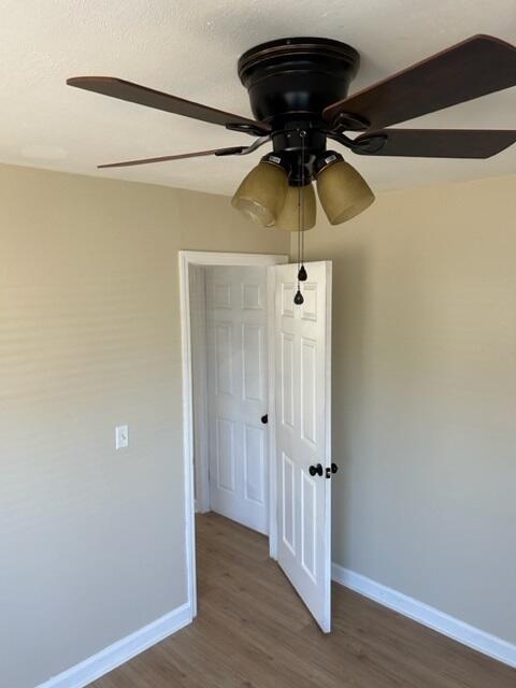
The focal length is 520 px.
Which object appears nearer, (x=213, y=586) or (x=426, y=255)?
(x=426, y=255)

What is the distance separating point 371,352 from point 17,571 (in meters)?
2.09

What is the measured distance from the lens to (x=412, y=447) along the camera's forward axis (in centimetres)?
288

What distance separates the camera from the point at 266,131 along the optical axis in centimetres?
108

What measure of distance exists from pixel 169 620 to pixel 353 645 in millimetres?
1003

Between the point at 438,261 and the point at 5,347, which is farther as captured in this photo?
the point at 438,261

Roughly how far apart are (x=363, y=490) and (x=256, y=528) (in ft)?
3.84

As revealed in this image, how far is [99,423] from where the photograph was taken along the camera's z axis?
250 centimetres

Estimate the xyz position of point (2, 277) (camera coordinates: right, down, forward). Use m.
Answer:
(-1.05, -0.27, 2.14)

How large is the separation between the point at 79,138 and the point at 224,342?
2.39 m

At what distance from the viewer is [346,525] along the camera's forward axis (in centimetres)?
327

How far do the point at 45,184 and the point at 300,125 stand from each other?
5.13 ft

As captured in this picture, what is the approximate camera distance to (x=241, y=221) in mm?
3090

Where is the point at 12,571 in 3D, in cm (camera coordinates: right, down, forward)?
(-107, 99, 225)

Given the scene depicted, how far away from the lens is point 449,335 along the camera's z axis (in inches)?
105

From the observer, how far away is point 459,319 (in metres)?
2.62

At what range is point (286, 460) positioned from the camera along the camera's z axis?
3293 mm

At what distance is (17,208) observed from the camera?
2.17m

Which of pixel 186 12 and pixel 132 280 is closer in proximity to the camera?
pixel 186 12

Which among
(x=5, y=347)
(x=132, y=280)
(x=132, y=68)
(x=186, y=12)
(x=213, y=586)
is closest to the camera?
(x=186, y=12)

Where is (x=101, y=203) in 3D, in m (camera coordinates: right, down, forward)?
(-0.73, -0.66, 2.43)

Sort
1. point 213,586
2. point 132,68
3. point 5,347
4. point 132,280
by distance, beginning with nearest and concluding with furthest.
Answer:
point 132,68 < point 5,347 < point 132,280 < point 213,586

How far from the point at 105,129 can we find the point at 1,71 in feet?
1.51
